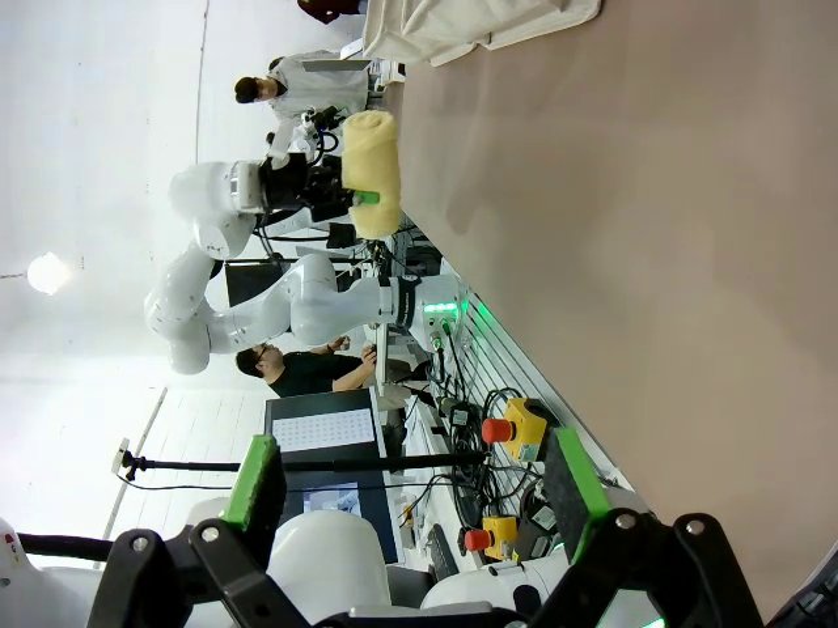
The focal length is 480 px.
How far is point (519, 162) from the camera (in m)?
0.481
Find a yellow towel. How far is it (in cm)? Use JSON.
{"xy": [371, 164], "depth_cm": 66.8}
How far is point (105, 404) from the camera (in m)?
4.074
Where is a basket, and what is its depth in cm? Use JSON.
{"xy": [478, 26], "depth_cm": 40.5}
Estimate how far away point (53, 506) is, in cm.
293.6
